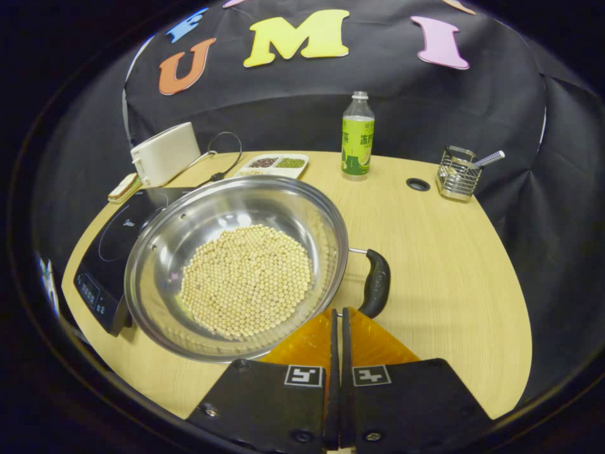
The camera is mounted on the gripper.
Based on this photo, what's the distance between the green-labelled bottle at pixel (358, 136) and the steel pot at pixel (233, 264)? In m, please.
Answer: 0.328 meters
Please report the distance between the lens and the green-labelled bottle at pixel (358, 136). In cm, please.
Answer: 34.4 centimeters
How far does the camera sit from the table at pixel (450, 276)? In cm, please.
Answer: 21.3 centimeters
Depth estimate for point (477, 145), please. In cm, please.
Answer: 46.3 centimeters
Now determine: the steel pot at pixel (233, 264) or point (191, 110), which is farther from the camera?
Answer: point (191, 110)
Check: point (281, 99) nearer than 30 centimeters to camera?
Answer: no
